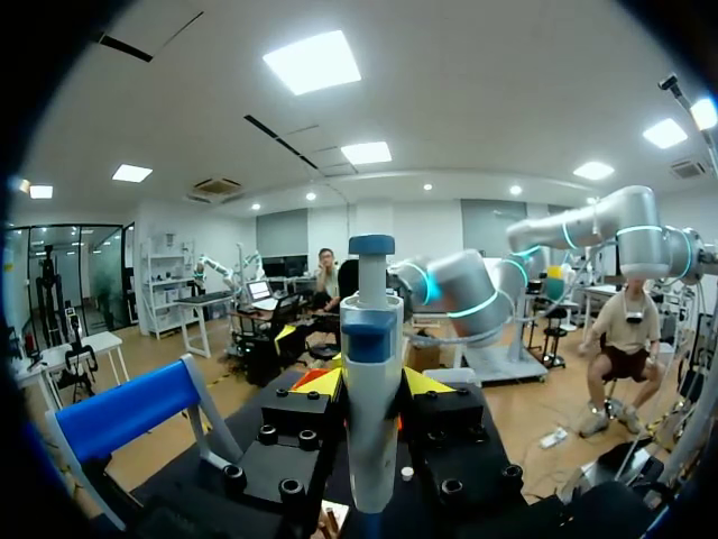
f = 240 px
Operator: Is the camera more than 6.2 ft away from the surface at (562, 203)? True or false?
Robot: true
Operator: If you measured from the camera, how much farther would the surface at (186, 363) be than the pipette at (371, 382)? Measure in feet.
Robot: about 0.6 ft
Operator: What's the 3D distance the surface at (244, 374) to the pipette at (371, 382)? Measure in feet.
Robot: about 8.8 ft
